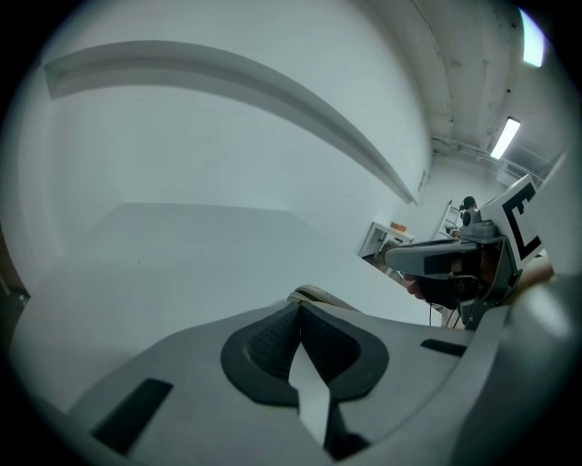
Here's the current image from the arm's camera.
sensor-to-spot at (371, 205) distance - 1.7 meters
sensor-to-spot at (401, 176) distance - 1.6 meters
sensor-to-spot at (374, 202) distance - 1.7 meters
